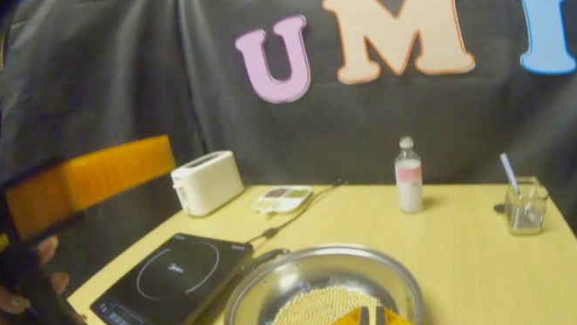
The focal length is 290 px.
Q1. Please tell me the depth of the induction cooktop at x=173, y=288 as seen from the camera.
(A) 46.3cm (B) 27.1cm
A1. (A) 46.3cm

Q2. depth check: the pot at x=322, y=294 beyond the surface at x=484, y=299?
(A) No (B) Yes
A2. (B) Yes

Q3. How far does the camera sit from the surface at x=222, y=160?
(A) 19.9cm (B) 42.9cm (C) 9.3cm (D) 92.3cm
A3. (D) 92.3cm

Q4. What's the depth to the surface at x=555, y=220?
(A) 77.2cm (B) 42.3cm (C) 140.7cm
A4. (B) 42.3cm

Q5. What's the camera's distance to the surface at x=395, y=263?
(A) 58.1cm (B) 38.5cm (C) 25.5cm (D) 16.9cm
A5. (B) 38.5cm

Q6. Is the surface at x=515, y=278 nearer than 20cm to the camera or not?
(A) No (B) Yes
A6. (A) No

